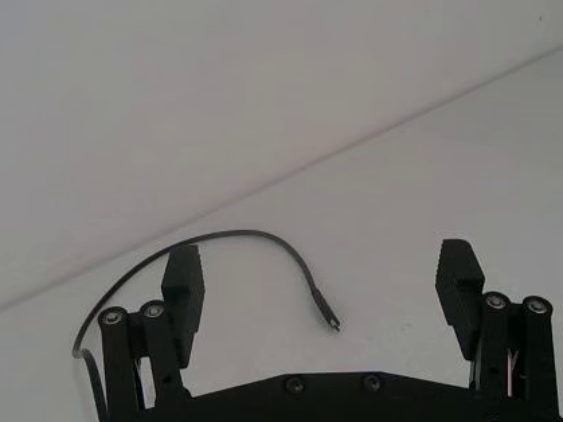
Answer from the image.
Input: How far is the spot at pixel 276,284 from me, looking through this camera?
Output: approx. 416 mm
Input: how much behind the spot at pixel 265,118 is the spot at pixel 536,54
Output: approx. 160 mm
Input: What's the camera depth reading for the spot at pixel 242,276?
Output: approx. 438 mm
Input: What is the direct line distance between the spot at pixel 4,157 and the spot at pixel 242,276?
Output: approx. 249 mm
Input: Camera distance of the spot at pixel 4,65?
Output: approx. 471 mm
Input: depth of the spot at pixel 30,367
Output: approx. 443 mm
